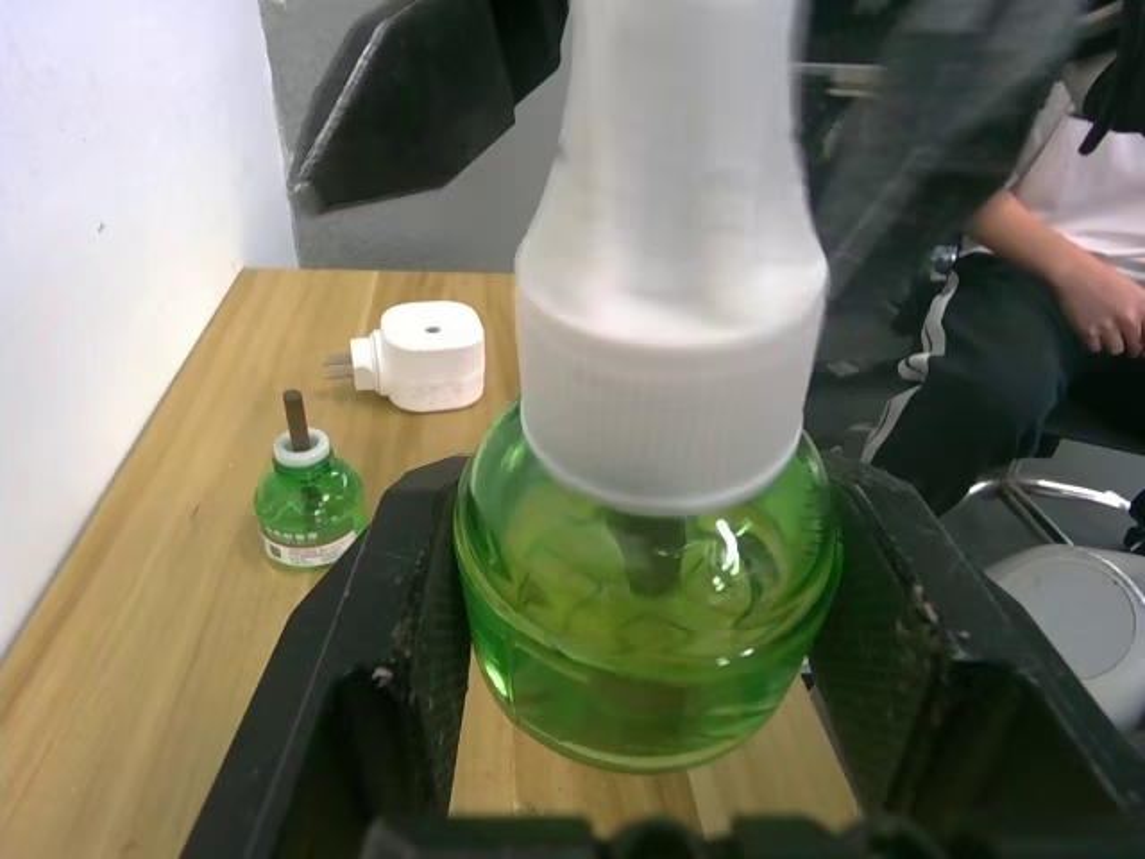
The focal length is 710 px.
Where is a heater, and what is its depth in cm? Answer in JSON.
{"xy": [423, 355], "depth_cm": 36.8}
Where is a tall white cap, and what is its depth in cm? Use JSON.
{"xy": [671, 251], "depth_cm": 5.4}
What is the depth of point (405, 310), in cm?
39.2
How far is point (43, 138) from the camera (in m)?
0.33
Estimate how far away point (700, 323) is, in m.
0.05
